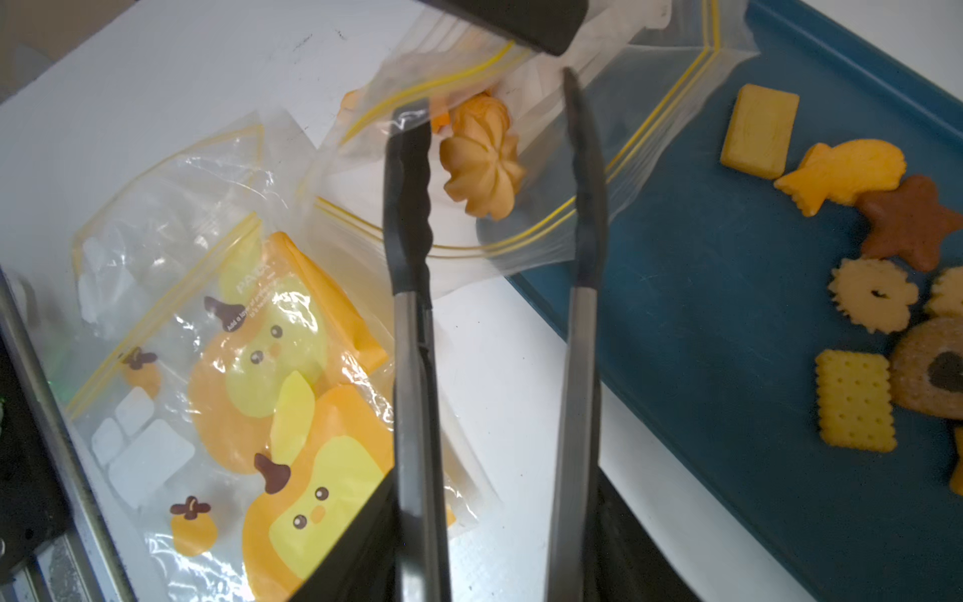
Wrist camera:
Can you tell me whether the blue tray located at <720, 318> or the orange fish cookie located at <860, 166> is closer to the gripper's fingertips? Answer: The blue tray.
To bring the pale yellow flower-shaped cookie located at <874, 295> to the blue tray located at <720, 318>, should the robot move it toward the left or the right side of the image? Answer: Left.
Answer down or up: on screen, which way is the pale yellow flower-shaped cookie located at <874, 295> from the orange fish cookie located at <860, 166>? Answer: Down.
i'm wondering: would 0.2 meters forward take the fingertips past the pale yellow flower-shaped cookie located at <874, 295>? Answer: Yes.
